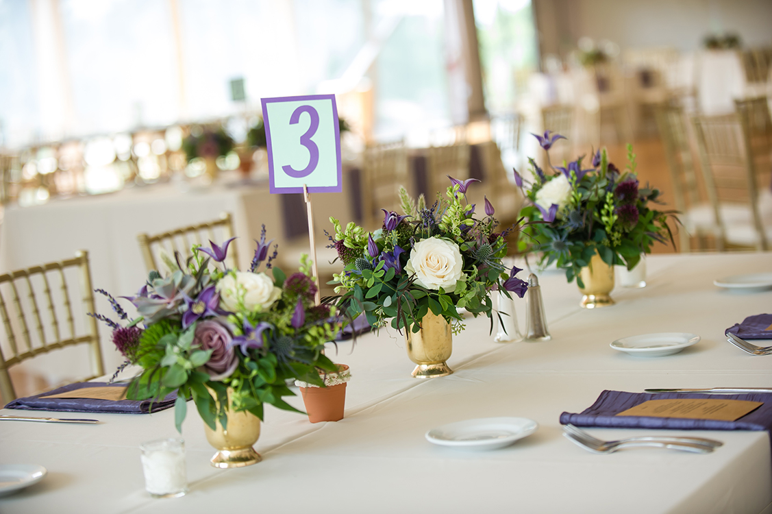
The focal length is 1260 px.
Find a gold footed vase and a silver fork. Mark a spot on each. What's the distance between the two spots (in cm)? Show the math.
Gold footed vase: pixel (235, 440), depth: about 157.1 cm
Silver fork: pixel (638, 441), depth: about 148.1 cm
Offset across the image: about 48.6 cm
Depth offset = 157.1 - 148.1 = 9.0 cm
Straight-line distance = sqrt(offset across the image^2 + depth offset^2) = sqrt(48.6^2 + 9.0^2) = 49.4 cm
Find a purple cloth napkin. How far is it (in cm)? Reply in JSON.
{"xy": [90, 402], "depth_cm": 192.0}
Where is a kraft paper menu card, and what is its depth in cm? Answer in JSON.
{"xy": [693, 409], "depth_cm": 156.3}
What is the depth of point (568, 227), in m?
2.176
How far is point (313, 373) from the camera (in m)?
1.557
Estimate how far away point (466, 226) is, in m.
1.816
